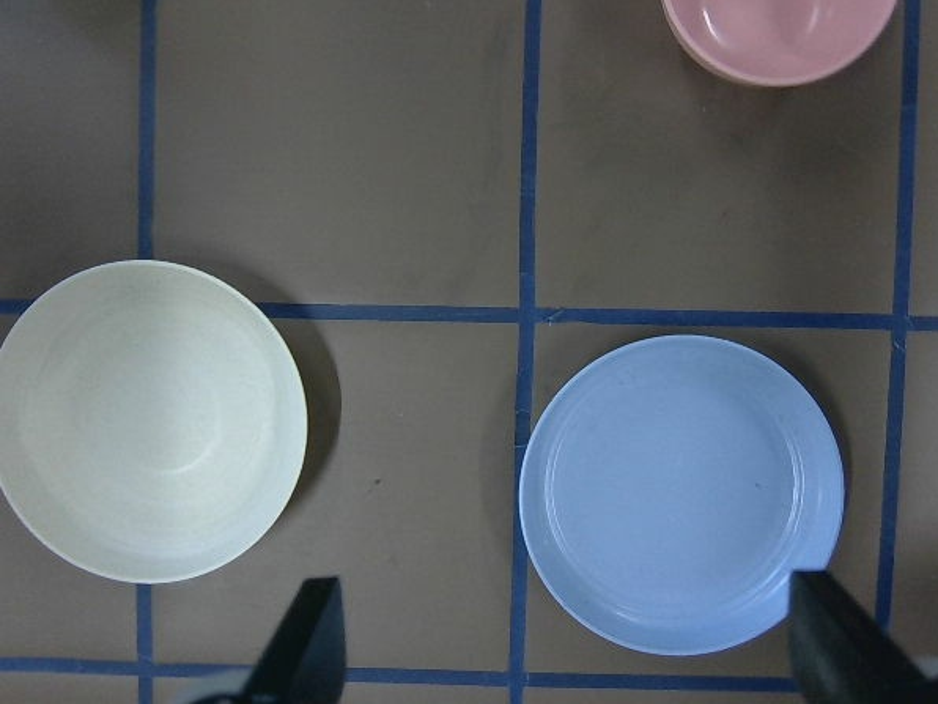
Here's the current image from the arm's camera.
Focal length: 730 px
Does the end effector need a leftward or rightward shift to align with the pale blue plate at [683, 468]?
Right, I think.
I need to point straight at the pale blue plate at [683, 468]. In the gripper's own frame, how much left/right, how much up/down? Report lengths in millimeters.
Move the gripper 101 mm right and 69 mm down.
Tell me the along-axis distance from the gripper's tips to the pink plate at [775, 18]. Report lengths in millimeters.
326 mm.
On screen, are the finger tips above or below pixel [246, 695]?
In the image, the finger tips are above pixel [246, 695].
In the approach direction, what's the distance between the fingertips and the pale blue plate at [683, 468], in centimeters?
Something like 30.7 cm.
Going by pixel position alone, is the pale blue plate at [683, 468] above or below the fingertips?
The pale blue plate at [683, 468] appears above the fingertips in the picture.
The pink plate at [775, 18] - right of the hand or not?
Yes
